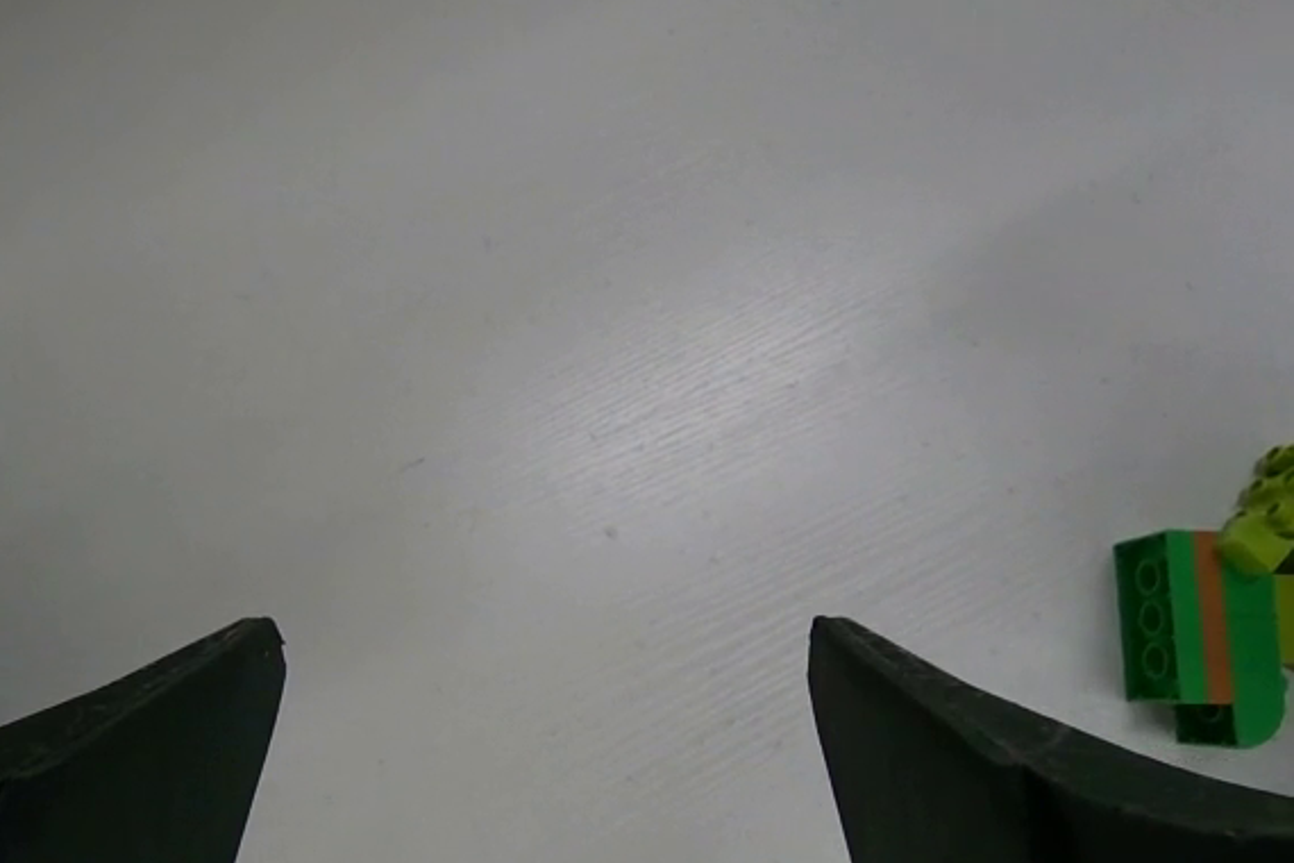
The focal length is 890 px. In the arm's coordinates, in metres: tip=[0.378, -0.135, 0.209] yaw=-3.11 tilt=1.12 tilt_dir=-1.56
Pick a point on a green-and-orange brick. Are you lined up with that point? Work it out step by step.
Green-and-orange brick: at (1199, 630)
Where the gripper would land if it went straight down: (545, 697)
Gap right in the image ~ 0.239 m
Gap up in the image ~ 0.020 m
Image right, in the arm's axes = (cos(yaw), sin(yaw)) = (cos(-3.11), sin(-3.11)) = (-1.000, -0.032)
Image up, in the arm's axes = (-sin(yaw), cos(yaw)) = (0.032, -1.000)
Move = gap right * image right + gap up * image up = 0.239 * (-1.000, -0.032) + 0.020 * (0.032, -1.000) = (-0.238, -0.028) m
Goal = tip + move = (0.378, -0.135) + (-0.238, -0.028) = (0.140, -0.163) m
Length of the move = sqrt((-0.238)**2 + (-0.028)**2) = 0.240 m
Lined up (within 0.02 m)? 0.240 >= 0.02, so no
